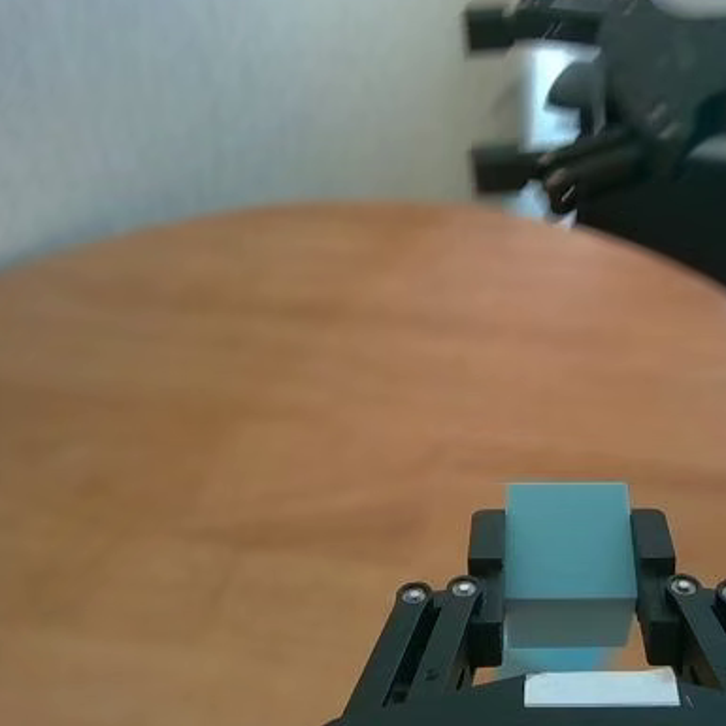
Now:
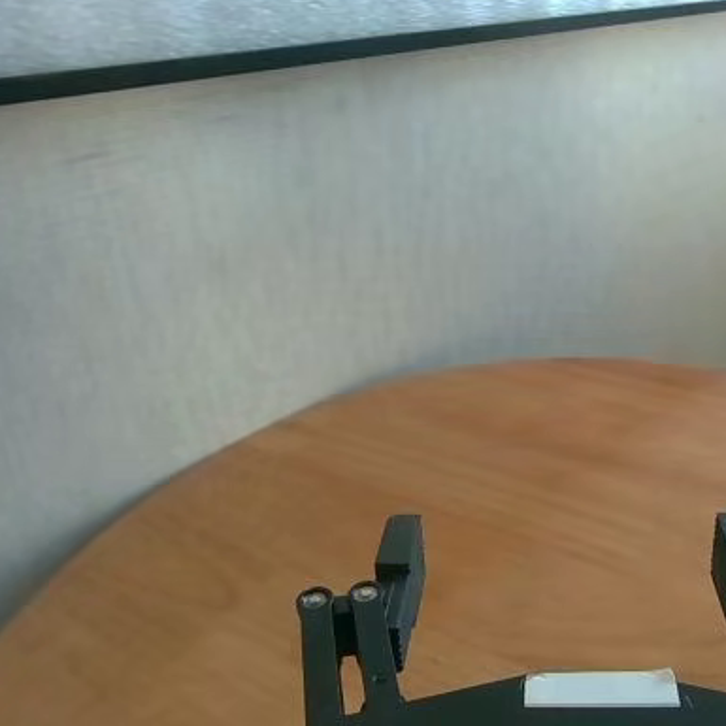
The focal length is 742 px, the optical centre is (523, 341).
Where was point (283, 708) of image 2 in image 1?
out of view
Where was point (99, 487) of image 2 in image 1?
out of view
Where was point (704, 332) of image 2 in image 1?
[425, 167]
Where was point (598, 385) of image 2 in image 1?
[285, 230]
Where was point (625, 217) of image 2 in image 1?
[308, 43]
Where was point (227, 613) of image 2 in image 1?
out of view
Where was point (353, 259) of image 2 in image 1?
out of view
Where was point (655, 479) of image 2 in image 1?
[349, 319]
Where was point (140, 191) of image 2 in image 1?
out of view
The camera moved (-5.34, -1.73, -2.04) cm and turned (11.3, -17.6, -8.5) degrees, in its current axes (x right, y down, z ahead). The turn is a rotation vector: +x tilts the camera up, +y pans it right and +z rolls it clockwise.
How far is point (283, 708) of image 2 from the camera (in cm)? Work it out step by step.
In image 1: out of view, so can't triangulate
Depth by eye: about 32.8 cm
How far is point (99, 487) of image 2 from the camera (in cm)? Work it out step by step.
In image 1: out of view, so can't triangulate
Depth by eye: about 44.2 cm
